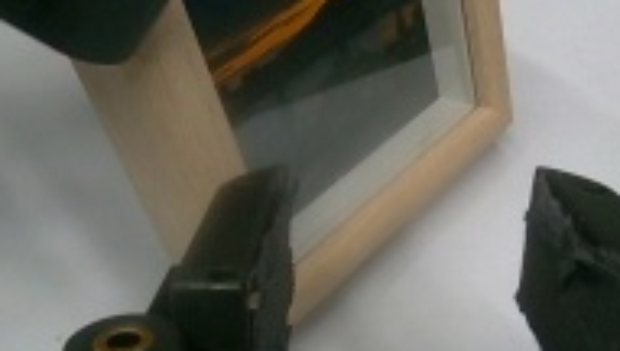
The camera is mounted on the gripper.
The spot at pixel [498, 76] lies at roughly 0.220 meters from the camera.
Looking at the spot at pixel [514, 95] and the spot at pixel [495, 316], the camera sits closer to the spot at pixel [495, 316].
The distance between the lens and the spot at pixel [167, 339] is 0.070 meters.
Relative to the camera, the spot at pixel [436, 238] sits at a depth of 0.219 meters.
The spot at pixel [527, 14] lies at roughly 0.295 meters from the camera.
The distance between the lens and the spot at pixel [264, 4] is 0.161 meters.
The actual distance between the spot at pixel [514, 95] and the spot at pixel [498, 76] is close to 0.046 meters.
